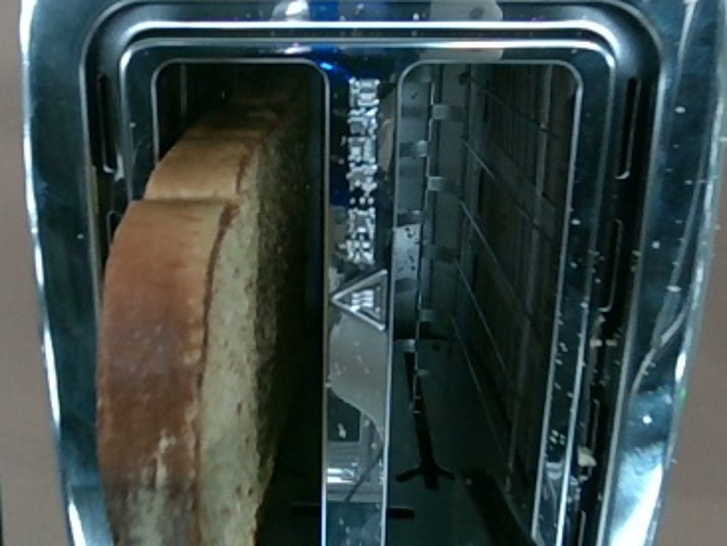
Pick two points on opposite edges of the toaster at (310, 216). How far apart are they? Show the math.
Actual size: about 15.1 cm
Endpoints: (31, 220), (714, 211)
Apparent size = sqrt((714 - 31)^2 + (220 - 211)^2) = 683 px
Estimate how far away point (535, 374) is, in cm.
18.8
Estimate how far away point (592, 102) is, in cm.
15.8
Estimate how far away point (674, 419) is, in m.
0.178
